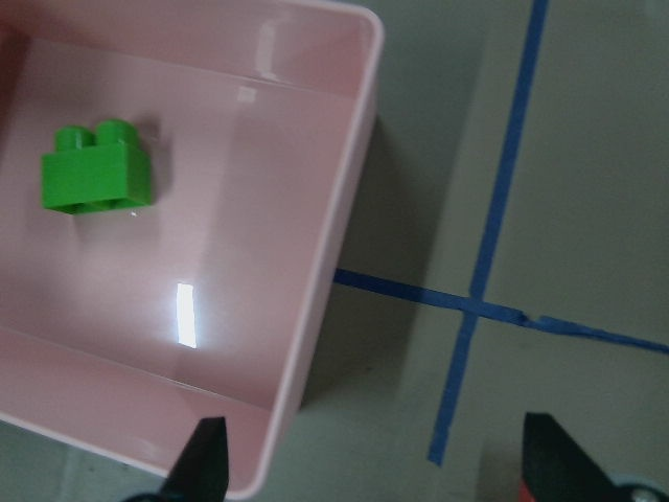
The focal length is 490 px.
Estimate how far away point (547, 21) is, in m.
0.316
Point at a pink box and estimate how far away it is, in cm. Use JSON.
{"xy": [168, 314], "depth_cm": 34.3}
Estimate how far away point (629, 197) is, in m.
0.303
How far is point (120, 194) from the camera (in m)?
0.315
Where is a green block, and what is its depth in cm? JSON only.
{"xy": [98, 172], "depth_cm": 31.8}
